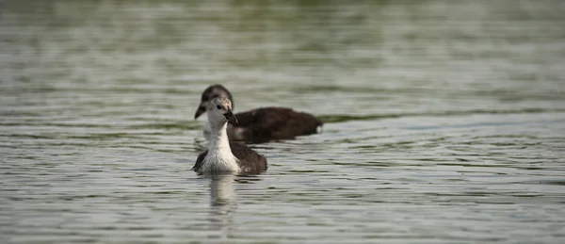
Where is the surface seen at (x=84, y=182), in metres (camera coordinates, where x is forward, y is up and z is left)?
(17.33, -0.85, 2.79)

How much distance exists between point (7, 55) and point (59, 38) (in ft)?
18.2

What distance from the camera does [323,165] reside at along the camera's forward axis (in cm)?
1923

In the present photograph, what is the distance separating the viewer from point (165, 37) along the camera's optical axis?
4266cm

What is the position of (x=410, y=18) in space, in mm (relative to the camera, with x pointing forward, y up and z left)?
(49062, 4123, -5079)

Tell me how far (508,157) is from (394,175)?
270 centimetres

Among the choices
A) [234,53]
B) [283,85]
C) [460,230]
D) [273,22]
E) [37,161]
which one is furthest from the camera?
[273,22]

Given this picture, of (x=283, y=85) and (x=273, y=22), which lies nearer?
(x=283, y=85)

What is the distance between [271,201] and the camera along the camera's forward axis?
15.8 meters

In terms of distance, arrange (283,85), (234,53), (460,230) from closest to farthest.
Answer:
(460,230), (283,85), (234,53)

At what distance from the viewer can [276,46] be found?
1567 inches

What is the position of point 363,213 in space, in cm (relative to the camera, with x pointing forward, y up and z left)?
(1481, -110, -98)

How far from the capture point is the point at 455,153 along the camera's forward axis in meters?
20.5

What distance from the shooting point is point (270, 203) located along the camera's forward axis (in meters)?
15.6

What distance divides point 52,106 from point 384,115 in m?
7.16

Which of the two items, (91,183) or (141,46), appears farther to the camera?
(141,46)

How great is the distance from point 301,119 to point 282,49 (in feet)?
50.1

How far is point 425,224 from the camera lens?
14.1 meters

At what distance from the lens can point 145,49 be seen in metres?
39.2

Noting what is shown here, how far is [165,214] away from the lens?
14.8 meters

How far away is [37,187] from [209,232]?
13.1ft

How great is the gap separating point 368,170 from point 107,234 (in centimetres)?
592

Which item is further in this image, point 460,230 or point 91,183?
point 91,183
